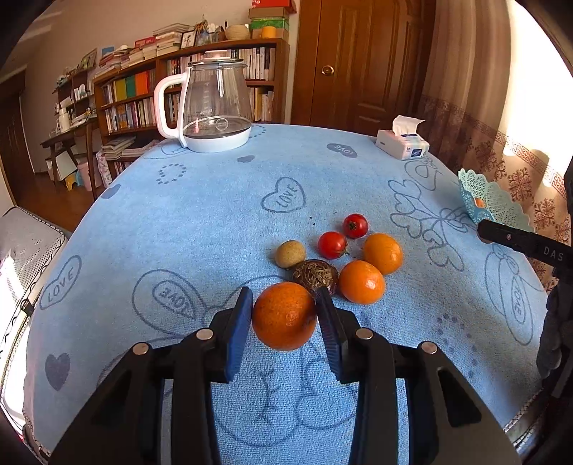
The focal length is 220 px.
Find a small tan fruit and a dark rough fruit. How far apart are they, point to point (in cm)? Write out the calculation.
Small tan fruit: pixel (290, 253), depth ≈ 19.6 cm
Dark rough fruit: pixel (315, 275), depth ≈ 17.7 cm
Offset in the image plane ≈ 2.6 cm
Depth offset = 19.6 - 17.7 = 1.9 cm
Straight-line distance = sqrt(offset in the image plane^2 + depth offset^2) = sqrt(2.6^2 + 1.9^2) = 3.2 cm
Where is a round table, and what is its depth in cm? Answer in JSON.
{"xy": [215, 214], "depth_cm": 25.4}
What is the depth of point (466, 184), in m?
0.347
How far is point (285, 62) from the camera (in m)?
1.014
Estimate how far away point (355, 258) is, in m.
0.222
